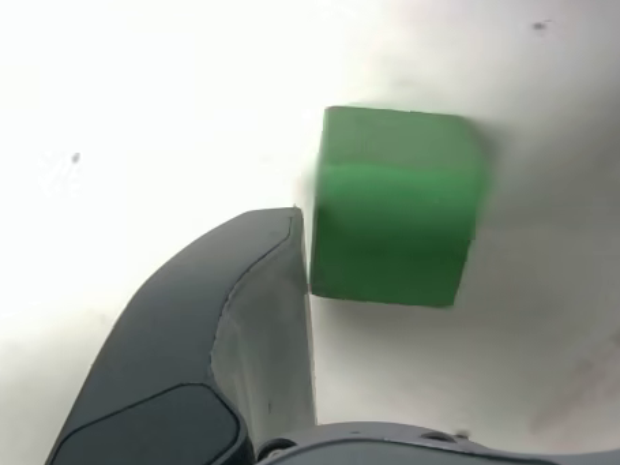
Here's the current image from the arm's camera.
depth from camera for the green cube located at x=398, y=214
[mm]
About 125 mm

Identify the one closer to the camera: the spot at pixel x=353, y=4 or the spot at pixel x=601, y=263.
The spot at pixel x=353, y=4

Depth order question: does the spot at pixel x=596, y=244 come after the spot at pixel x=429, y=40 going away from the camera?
Yes

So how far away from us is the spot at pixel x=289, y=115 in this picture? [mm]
About 161 mm

